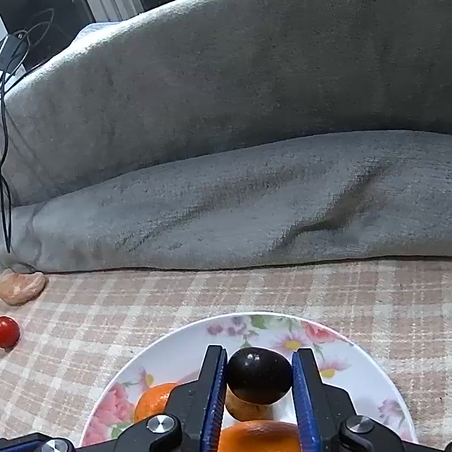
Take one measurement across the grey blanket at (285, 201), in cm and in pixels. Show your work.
Real size ≈ 8.8 cm
Edges: (283, 141), (289, 263)
Size in pixels = √((289 − 283)² + (263 − 141)²) = 122 px
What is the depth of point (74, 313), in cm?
29.8
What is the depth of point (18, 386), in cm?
25.4
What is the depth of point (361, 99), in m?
0.21
